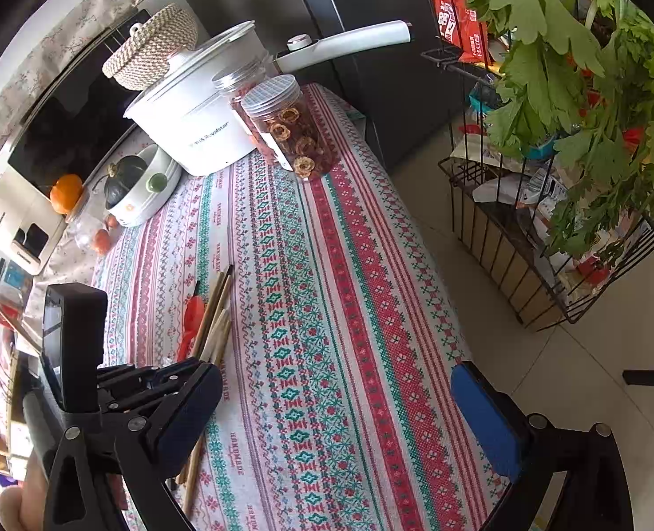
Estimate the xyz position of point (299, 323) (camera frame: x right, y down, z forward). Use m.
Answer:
(-0.024, 0.050, 0.231)

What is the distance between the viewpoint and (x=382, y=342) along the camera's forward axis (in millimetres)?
194

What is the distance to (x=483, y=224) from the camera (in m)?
0.36

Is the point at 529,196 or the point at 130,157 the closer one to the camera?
the point at 529,196

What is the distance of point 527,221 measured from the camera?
0.26 m

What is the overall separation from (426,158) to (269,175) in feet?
1.65

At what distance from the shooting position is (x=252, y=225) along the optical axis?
1.019 ft

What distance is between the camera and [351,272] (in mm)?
235

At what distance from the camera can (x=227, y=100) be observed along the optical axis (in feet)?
0.94

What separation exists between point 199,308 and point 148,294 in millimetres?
132

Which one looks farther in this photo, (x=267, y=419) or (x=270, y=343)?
(x=270, y=343)

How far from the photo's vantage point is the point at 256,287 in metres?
0.27

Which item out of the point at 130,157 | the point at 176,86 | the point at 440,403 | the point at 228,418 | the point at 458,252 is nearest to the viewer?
the point at 440,403

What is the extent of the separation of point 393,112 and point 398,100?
1.25 inches

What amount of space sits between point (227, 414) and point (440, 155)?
73.7 cm

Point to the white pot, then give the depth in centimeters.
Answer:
(195, 125), 29.6 centimeters

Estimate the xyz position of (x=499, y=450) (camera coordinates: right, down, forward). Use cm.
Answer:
(5.3, 5.6, 5.7)

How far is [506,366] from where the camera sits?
398 mm
